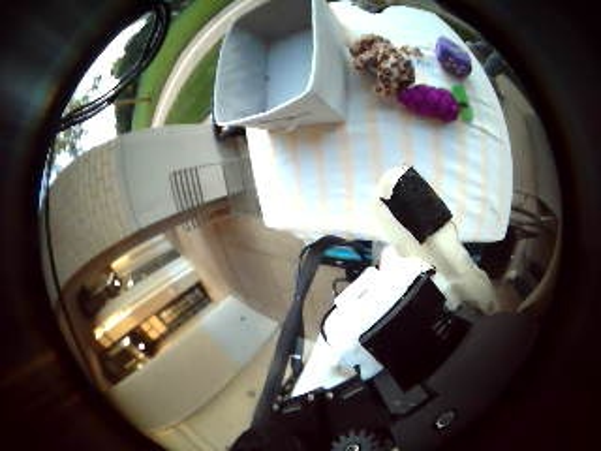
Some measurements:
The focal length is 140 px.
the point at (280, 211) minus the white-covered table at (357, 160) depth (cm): 16
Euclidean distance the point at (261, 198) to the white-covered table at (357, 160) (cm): 30
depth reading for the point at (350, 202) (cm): 32
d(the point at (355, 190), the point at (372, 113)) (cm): 17
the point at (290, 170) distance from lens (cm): 36
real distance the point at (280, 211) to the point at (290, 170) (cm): 13
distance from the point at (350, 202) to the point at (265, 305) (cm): 298
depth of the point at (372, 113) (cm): 22
